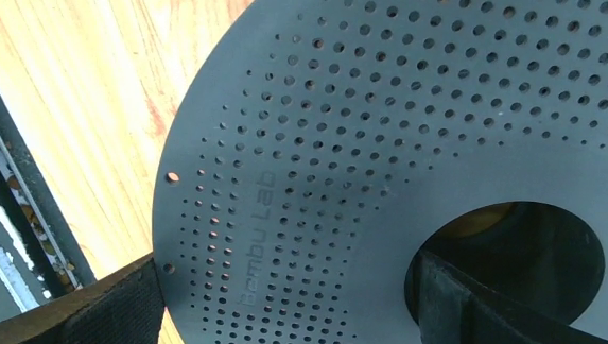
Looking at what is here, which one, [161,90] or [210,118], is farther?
[161,90]

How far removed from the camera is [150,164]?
19.1 centimetres

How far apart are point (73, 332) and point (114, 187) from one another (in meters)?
0.121

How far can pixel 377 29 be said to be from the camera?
0.097 metres

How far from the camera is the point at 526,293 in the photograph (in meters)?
0.144

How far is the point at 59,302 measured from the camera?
0.317 ft

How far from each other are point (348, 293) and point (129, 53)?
0.117 meters

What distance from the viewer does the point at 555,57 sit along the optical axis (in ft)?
0.318

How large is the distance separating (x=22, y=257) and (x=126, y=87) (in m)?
0.110

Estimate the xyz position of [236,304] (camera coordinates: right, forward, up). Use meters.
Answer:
(-0.020, 0.132, -0.039)

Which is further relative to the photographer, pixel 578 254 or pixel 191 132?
pixel 578 254

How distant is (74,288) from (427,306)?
0.190 metres

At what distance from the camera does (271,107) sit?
10.6 cm

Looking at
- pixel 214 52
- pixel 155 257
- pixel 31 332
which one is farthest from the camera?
pixel 155 257

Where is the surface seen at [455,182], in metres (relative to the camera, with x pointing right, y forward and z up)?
(0.037, 0.111, -0.003)

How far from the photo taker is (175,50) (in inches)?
6.65

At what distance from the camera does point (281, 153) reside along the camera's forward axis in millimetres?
110

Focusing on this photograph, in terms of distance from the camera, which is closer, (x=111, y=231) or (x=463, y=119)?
(x=463, y=119)

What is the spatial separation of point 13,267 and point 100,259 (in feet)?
0.155

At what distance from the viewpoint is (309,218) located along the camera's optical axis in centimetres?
11.8

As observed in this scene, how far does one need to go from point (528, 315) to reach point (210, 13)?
0.444 ft

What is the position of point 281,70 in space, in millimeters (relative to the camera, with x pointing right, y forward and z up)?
(-5, 102, 22)

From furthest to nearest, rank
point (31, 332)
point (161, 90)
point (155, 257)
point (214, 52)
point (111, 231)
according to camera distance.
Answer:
point (111, 231) > point (161, 90) > point (155, 257) > point (214, 52) > point (31, 332)
